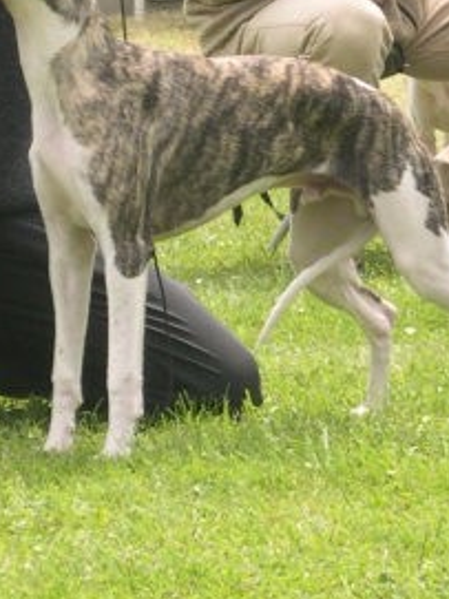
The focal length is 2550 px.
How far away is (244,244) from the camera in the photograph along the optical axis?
7601 millimetres

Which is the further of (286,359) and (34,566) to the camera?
(286,359)

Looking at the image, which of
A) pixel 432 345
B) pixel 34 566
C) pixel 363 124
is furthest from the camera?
pixel 432 345

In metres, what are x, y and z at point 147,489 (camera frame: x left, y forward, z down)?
(0.14, 4.60, 0.34)

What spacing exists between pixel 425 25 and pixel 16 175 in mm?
1914

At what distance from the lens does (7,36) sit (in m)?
5.13

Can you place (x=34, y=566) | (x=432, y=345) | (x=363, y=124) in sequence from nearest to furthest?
1. (x=34, y=566)
2. (x=363, y=124)
3. (x=432, y=345)

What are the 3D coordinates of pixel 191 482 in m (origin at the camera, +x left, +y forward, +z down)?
(0.06, 4.65, 0.33)

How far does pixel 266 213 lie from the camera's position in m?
8.07

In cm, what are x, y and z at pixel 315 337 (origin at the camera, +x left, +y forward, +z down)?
(-22, 622, 9)

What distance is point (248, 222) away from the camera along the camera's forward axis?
7.96 m

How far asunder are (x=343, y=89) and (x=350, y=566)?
4.14 ft

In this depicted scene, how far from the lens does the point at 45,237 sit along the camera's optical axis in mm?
5242

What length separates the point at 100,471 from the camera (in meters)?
4.77

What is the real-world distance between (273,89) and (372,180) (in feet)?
0.89

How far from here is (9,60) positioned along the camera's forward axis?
16.8ft

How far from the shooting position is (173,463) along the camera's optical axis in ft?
15.7

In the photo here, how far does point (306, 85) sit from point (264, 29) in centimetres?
126

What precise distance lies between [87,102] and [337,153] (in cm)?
59

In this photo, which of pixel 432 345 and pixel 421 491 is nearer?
pixel 421 491

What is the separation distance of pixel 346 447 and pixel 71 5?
98 centimetres

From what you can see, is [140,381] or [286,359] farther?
[286,359]

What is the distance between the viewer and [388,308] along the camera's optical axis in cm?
541
